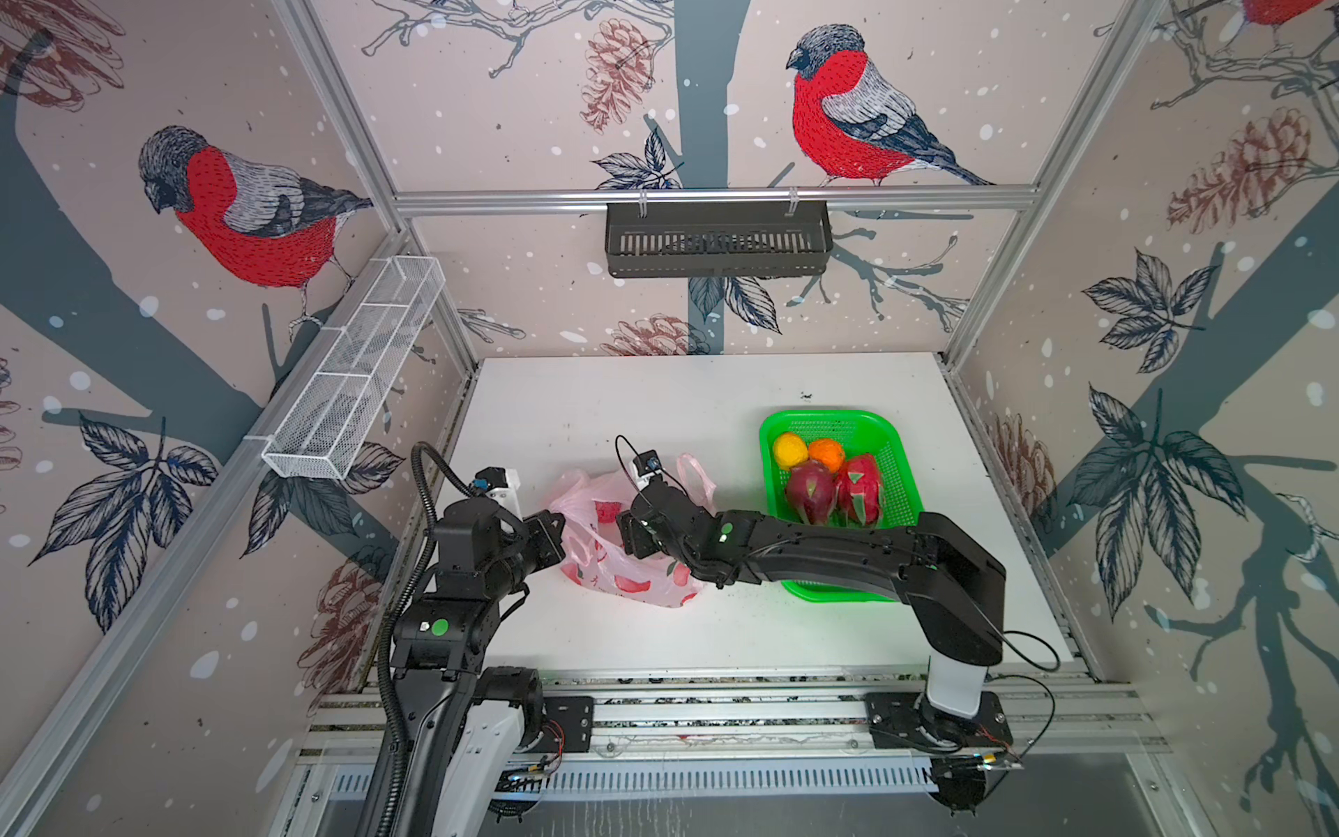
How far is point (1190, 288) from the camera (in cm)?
66.2
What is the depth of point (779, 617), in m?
0.854
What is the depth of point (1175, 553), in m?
0.694
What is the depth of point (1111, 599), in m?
0.808
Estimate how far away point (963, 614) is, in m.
0.451
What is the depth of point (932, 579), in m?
0.452
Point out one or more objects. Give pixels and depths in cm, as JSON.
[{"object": "yellow orange fruit", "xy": [790, 451], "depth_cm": 99.0}]
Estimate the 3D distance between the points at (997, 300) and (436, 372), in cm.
127.2
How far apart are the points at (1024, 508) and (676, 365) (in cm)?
81.4
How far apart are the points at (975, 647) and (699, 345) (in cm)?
91.3
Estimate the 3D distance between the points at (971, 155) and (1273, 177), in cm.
43.3
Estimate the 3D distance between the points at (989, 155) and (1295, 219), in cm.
46.3
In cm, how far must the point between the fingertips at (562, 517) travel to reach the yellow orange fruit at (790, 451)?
46.2
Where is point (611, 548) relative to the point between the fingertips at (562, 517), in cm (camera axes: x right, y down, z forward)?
7.2, 4.6, 0.0
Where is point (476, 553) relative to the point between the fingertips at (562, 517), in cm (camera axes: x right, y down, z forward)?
-3.7, -1.1, -21.7
